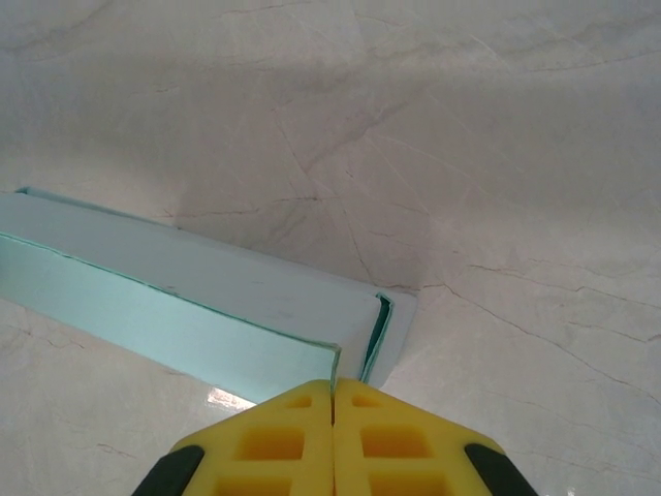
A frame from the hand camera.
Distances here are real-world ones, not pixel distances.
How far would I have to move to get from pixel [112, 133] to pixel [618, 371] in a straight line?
318 mm

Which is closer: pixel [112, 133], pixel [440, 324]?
pixel [440, 324]

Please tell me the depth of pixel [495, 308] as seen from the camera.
198 mm

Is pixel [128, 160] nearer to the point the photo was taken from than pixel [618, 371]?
no

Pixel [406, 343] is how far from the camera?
211 mm

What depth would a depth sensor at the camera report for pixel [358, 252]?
218 mm

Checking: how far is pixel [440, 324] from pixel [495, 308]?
28 mm

